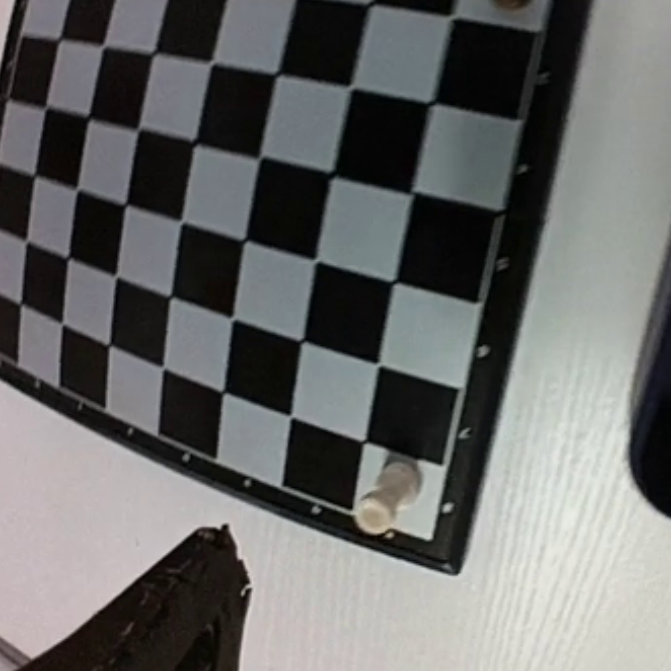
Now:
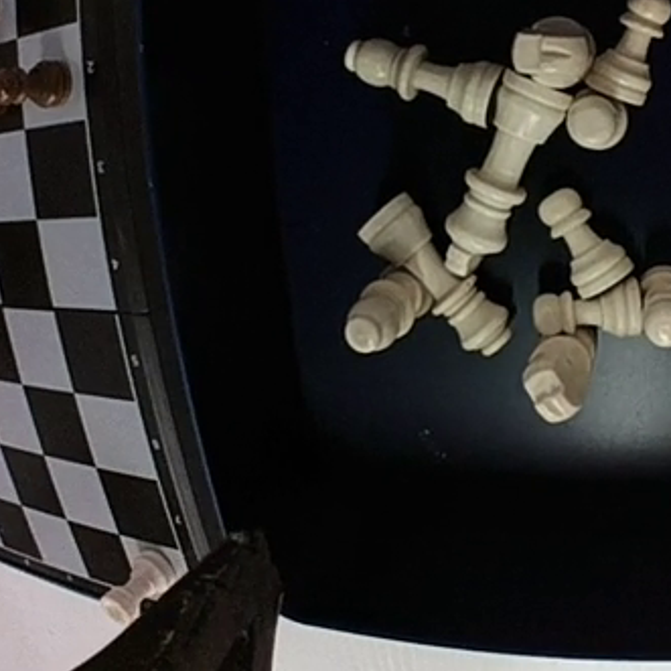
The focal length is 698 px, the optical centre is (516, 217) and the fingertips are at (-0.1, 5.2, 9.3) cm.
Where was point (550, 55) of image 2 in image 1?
out of view
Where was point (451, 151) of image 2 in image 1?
out of view
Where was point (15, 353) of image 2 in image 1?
[323, 227]
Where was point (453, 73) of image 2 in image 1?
out of view
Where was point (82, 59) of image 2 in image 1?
out of view
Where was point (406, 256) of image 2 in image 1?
out of view
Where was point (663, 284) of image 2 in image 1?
out of view
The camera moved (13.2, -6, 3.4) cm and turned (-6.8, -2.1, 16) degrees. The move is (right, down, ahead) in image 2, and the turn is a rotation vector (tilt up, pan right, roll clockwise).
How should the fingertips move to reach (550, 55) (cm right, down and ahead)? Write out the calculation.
In image 1: out of view, so can't triangulate
Depth ~ 14.2 cm
Right of the camera = (x - centre x) * depth / focal length = (550 - 516) * 14.2 / 698 = 0.7 cm
Down from the camera = (y - centre y) * depth / focal length = (55 - 217) * 14.2 / 698 = -3.3 cm
Offset = (right, down, depth) - fingertips = (0.7, -3.3, 14.2) - (-0.1, 5.2, 9.3) = (0.8, -8.5, 4.9) cm
Between the fingers? no
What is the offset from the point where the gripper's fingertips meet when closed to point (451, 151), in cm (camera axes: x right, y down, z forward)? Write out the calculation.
In image 1: out of view, so can't triangulate
Depth ~ 18.8 cm
Right of the camera = (x - centre x) * depth / focal length = (451 - 516) * 18.8 / 698 = -1.8 cm
Down from the camera = (y - centre y) * depth / focal length = (151 - 217) * 18.8 / 698 = -1.8 cm
Offset = (right, down, depth) - fingertips = (-1.8, -1.8, 18.8) - (-0.1, 5.2, 9.3) = (-1.7, -7.0, 9.5) cm
Between the fingers? no
